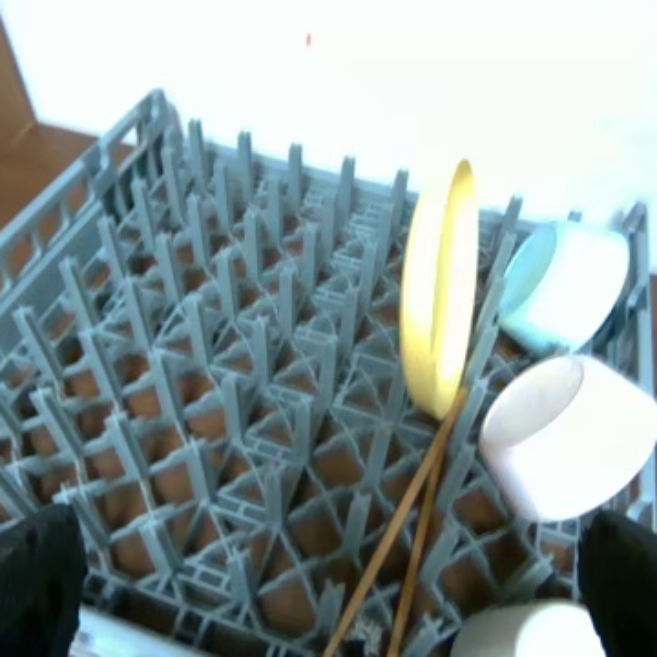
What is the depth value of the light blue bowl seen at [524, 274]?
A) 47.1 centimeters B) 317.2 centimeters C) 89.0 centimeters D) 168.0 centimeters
A

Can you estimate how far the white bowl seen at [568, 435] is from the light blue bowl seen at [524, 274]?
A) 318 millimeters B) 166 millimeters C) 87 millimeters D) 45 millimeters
B

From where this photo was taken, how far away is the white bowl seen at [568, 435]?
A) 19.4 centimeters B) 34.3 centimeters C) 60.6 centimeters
B

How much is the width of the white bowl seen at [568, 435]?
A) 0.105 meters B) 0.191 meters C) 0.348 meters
A

